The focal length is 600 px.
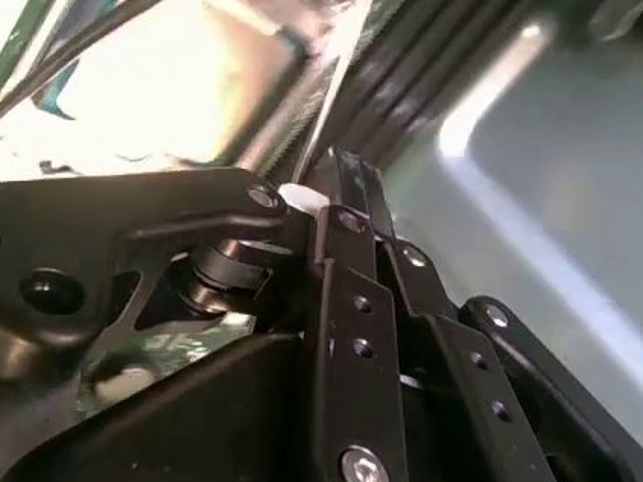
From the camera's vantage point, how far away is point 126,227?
3.34 inches

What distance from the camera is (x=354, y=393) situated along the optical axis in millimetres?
74

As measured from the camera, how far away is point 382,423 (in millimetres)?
72

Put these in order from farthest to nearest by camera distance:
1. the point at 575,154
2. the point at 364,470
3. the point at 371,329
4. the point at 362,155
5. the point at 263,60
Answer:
the point at 362,155
the point at 575,154
the point at 263,60
the point at 371,329
the point at 364,470

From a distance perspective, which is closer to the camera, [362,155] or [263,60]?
[263,60]

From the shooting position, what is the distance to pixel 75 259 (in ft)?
0.247

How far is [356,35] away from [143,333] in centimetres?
9.7

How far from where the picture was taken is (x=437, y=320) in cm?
9.7

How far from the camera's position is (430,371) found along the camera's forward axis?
0.091m

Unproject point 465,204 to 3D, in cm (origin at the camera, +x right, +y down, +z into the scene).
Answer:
(4.5, -1.1, 18.7)

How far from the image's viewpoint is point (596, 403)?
0.332 ft

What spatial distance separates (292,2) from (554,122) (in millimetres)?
89

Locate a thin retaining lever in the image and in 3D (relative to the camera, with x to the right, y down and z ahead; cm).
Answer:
(98, 37), at (-4.6, -4.2, 12.1)

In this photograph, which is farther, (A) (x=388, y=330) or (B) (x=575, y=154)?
(B) (x=575, y=154)

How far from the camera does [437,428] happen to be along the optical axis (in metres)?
0.084

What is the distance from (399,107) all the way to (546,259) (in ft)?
0.204

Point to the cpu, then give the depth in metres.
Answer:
[164, 75], 0.132 metres

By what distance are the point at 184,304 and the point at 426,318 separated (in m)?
0.042

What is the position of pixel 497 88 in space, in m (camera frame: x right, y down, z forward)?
(0.057, -0.049, 0.189)
